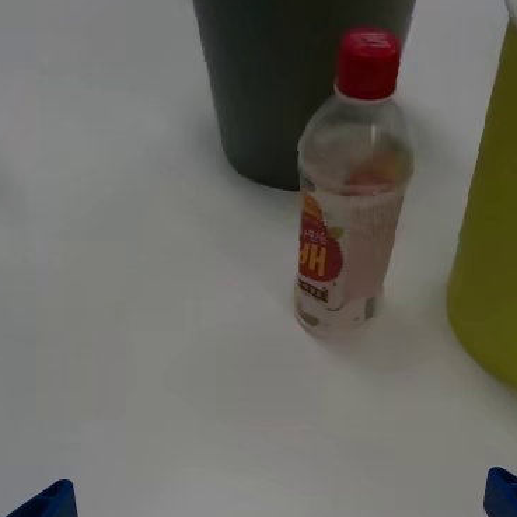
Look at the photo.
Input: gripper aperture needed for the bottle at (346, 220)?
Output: Edge to edge, the bottle at (346, 220) spans 0.06 metres.
